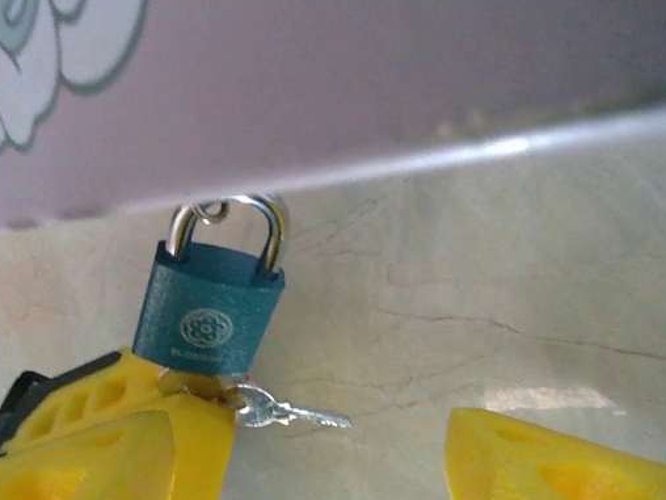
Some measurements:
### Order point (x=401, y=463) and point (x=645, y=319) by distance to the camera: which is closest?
Point (x=645, y=319)

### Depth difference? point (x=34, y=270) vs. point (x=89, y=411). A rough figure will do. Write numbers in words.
Fourteen centimetres

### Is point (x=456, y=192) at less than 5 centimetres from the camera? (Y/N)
N

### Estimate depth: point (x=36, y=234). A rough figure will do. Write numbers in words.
Twenty-five centimetres

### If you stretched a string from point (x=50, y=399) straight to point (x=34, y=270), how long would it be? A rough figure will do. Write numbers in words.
Sixteen centimetres

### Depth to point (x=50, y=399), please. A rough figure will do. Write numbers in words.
Fourteen centimetres

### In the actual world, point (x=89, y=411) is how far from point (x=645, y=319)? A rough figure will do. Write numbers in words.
Twelve centimetres

